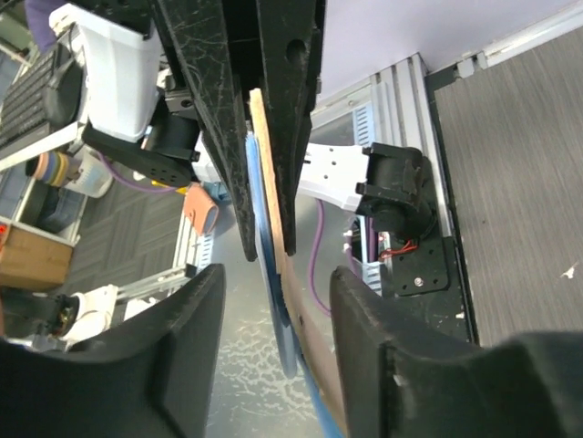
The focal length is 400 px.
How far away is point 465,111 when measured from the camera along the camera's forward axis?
56.8cm

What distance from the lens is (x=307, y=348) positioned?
129 mm

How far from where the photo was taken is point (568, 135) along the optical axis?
467 millimetres

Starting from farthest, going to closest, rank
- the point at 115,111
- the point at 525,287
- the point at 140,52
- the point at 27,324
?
the point at 27,324
the point at 525,287
the point at 115,111
the point at 140,52

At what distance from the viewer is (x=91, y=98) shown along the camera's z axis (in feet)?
1.216

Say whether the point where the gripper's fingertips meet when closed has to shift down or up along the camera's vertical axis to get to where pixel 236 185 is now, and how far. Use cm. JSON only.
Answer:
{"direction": "up", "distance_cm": 3.3}

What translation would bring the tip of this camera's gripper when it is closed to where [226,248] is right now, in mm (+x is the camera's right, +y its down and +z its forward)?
(-122, 39, 627)

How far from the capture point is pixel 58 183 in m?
3.195

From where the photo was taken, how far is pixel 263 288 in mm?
669

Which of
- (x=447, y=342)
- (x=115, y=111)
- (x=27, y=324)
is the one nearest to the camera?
(x=447, y=342)

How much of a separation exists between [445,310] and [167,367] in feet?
1.512

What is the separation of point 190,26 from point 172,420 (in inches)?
4.77

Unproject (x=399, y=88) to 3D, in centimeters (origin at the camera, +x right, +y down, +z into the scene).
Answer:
(18.1, -21.9, 66.6)

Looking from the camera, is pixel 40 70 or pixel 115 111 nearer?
pixel 115 111

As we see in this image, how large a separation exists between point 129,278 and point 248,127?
2684mm

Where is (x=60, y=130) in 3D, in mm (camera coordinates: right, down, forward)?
(-317, -122, 532)

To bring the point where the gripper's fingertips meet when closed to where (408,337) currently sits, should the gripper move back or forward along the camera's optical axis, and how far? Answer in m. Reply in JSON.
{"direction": "back", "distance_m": 0.071}

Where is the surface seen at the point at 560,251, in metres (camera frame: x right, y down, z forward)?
(0.288, 0.035, 0.424)

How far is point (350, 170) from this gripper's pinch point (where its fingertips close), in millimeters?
306

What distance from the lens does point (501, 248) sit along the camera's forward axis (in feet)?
1.518

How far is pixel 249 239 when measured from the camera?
166 mm

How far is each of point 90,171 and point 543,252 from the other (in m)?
3.495

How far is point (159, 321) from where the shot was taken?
0.287ft

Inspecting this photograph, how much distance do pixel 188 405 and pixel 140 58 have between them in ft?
1.009

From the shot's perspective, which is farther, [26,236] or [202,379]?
[26,236]

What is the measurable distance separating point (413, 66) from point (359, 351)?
0.683m

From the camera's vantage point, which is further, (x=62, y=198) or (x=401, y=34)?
(x=62, y=198)
